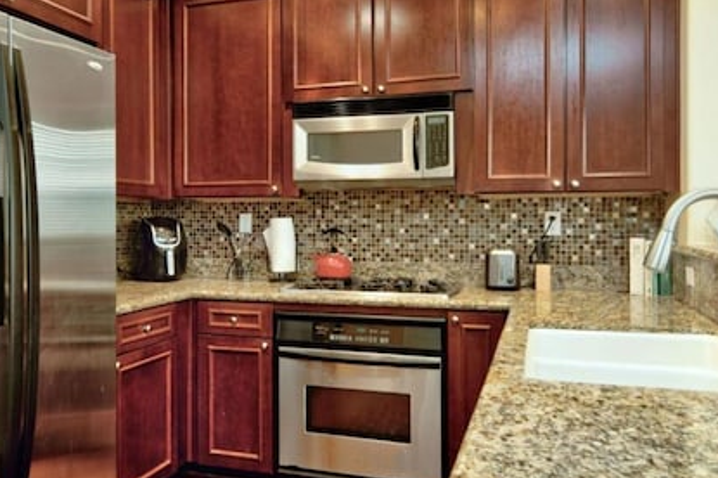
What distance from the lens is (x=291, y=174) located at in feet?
10.3

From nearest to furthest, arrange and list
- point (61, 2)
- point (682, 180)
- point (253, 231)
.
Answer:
point (61, 2) → point (682, 180) → point (253, 231)

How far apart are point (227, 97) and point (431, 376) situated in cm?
161

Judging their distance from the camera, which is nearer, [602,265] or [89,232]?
[89,232]

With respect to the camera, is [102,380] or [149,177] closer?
[102,380]

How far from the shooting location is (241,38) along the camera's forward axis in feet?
10.4

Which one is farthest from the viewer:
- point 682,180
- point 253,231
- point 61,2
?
point 253,231

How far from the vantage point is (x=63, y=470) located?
1.98 m

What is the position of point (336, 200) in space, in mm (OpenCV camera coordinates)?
(-118, -199, 3419)

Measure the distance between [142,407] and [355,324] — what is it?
0.91 meters

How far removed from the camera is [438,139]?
2942 millimetres

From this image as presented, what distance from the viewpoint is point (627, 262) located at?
3088 mm

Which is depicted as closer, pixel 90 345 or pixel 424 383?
pixel 90 345

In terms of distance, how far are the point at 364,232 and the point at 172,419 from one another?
125 centimetres

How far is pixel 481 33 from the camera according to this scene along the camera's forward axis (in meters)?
2.91

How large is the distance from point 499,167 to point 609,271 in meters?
0.70

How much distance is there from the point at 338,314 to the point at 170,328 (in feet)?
2.33

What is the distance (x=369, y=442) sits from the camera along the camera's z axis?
2.81 metres

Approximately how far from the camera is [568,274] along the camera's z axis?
3.14 m

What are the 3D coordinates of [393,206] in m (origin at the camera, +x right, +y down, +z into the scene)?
(0.17, -0.16, 3.35)

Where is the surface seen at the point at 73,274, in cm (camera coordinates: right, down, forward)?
(-85, 11, 197)

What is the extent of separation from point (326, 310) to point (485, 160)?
938 millimetres

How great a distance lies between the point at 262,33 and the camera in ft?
10.3
